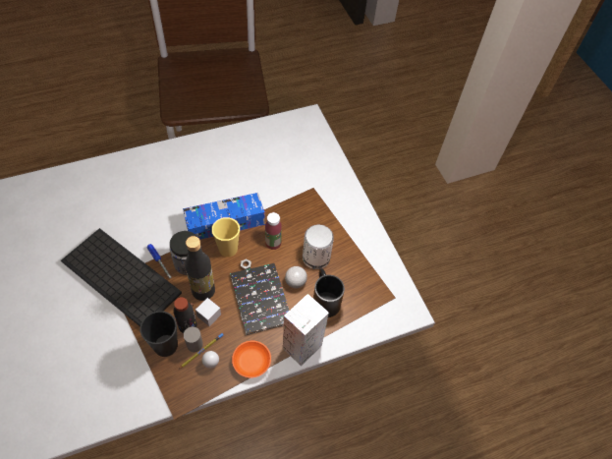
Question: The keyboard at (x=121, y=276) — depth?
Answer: about 1.46 m

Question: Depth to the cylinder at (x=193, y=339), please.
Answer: about 1.32 m

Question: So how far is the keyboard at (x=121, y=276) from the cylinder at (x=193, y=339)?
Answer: about 0.28 m

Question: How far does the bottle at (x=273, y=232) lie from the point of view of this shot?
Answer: about 1.47 m

